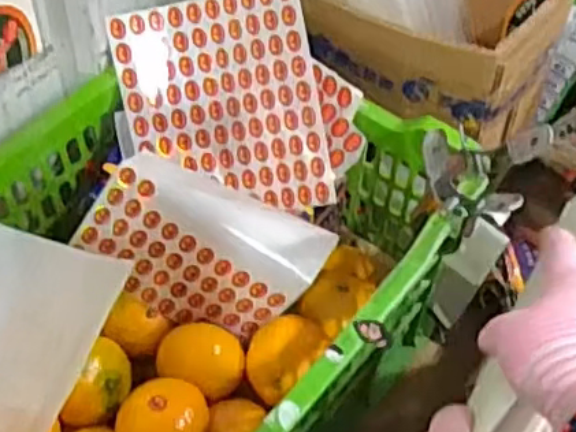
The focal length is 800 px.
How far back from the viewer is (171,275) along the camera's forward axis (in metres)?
0.618

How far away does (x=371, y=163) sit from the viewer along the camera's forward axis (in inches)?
26.91

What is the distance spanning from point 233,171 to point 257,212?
79mm

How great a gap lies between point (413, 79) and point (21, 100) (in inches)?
12.41

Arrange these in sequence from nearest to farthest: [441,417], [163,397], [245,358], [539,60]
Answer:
1. [441,417]
2. [163,397]
3. [245,358]
4. [539,60]

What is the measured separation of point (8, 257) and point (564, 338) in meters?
0.376

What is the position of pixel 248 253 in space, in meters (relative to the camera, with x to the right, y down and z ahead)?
(-0.029, 0.028, 0.599)

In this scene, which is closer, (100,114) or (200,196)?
(200,196)

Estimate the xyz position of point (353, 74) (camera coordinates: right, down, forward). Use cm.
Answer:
(5.7, -12.2, 68.3)

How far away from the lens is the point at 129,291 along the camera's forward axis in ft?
2.055

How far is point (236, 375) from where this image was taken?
1.999 feet

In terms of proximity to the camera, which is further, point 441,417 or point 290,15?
point 290,15

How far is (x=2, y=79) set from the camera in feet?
1.987

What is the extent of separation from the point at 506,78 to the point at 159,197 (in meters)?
0.289

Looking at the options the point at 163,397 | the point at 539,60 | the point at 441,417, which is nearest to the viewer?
the point at 441,417

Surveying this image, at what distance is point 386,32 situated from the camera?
650 millimetres

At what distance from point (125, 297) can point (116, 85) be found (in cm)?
17.8

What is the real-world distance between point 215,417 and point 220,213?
0.482ft

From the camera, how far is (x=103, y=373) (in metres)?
0.593

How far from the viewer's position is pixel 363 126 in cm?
64.8

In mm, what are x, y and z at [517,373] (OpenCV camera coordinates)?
(119, 82, 417)

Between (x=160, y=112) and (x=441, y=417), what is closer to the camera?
(x=441, y=417)

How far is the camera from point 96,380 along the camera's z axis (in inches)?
23.22
